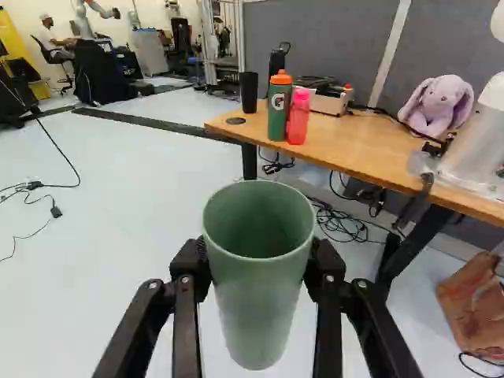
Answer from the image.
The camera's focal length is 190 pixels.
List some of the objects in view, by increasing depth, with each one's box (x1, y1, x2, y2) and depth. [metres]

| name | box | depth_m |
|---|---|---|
| green Gatorade bottle | [268, 69, 292, 141] | 0.557 |
| pink bottle | [286, 88, 309, 145] | 0.611 |
| purple bunny plush toy | [398, 75, 474, 138] | 0.615 |
| black cup | [239, 72, 258, 113] | 0.769 |
| black water bottle | [268, 42, 291, 88] | 0.793 |

